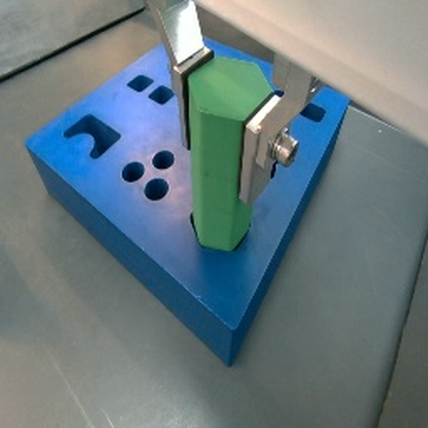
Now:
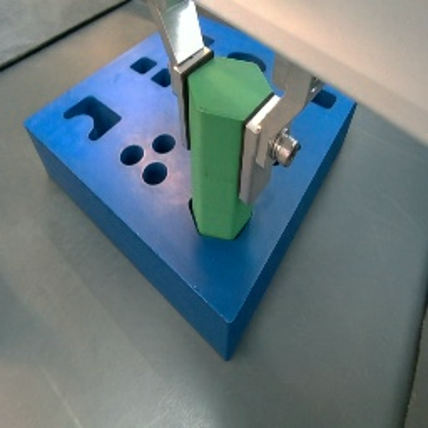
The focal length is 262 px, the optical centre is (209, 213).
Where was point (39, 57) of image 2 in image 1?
[53, 62]
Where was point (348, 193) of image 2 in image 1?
[340, 204]
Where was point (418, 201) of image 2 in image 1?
[407, 215]
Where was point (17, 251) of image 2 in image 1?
[27, 242]
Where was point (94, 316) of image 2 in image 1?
[95, 305]
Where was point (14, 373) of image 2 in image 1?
[20, 352]
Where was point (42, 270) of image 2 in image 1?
[49, 260]
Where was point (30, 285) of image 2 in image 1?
[38, 273]
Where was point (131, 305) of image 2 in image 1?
[130, 296]
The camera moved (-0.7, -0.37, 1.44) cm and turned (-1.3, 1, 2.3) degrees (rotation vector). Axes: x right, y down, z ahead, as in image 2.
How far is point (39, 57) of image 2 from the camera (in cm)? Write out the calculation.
In image 1: (53, 62)
Lens distortion: small, but non-square pixels can throw off triangulation
Depth by eye ~ 39.6 cm
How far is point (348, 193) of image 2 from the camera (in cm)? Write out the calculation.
In image 1: (340, 204)
Lens distortion: small
Corrected for the turn = (340, 204) rotated by (1.3, -1, -2.3) degrees = (334, 193)
Parallax in x = 334 - 348 = -14 px
Pixels from centre = 334 - 209 = 125 px
Depth = (focal length * move right - pixels from centre * move ahead) / parallax = (262 * (-0.7) - 125 * 1.44) / (-14) = (-183.4 - 180) / (-14) = -363.4 / (-14) = 26.0 cm
